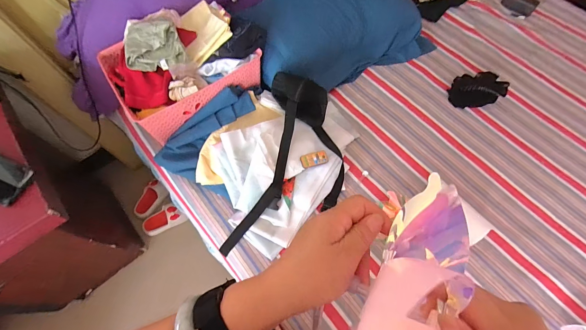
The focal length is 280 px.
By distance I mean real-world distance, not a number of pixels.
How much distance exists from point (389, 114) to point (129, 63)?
2.665 ft

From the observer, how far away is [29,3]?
0.734 meters

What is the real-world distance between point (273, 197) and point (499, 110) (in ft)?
2.794

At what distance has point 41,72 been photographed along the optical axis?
2.787ft

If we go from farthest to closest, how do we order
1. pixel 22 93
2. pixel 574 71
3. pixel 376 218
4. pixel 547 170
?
pixel 574 71, pixel 547 170, pixel 22 93, pixel 376 218

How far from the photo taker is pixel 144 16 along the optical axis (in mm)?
799

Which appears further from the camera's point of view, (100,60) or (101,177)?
(101,177)

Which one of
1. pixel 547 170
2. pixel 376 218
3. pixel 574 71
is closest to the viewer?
pixel 376 218

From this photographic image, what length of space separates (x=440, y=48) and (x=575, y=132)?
545 millimetres

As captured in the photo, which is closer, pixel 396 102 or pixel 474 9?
pixel 396 102

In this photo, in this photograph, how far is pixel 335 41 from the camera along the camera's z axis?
0.977m

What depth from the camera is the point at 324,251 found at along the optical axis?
0.217 meters

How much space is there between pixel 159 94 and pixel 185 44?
0.183m

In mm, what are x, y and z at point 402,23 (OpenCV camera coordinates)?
(385, -497, 986)

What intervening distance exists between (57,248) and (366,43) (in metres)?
1.181

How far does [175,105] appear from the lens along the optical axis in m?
0.748

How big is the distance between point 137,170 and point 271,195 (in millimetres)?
824

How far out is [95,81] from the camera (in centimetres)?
87.4

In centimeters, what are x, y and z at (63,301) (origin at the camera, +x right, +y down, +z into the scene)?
(-80.2, 47.7, 98.0)

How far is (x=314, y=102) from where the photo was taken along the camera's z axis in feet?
3.023

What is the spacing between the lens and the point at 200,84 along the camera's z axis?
76.7cm

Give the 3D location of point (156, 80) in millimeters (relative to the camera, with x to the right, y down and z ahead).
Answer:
(-371, -230, 760)

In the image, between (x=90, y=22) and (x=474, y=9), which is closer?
(x=90, y=22)
